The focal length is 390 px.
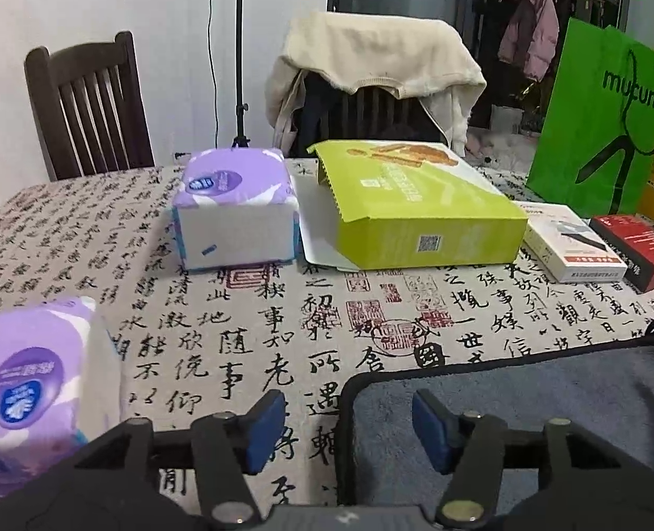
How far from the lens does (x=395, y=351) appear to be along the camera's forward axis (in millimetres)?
252

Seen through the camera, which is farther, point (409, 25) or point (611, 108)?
point (409, 25)

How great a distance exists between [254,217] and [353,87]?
3.160 ft

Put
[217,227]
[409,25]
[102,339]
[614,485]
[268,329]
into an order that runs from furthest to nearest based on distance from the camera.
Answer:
[409,25], [217,227], [268,329], [102,339], [614,485]

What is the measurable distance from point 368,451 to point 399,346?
0.094 metres

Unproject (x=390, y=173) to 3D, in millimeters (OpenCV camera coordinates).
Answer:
(60, -87, 363)

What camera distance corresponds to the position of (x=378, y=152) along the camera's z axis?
41.7 centimetres

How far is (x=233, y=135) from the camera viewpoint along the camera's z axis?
4.986 feet

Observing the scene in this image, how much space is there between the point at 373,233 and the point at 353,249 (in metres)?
0.026

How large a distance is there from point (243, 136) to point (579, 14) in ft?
8.716

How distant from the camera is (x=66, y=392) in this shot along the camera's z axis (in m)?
0.137

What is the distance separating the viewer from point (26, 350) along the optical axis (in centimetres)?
15.1

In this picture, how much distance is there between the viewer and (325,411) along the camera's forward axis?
21.1 cm

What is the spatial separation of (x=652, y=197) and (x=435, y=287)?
19.24 inches

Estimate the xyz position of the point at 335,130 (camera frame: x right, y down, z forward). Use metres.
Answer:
(0.022, -0.434, 1.210)

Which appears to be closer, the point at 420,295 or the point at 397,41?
the point at 420,295

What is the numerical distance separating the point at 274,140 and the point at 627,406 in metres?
1.197

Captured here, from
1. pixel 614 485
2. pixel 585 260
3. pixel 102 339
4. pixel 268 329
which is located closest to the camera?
pixel 614 485

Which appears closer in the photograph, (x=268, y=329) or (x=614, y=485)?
(x=614, y=485)

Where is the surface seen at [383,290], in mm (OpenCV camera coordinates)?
(44, 20, 307)

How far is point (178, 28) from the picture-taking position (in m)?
1.151

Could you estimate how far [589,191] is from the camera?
0.437 metres

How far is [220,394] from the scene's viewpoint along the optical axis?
0.717ft
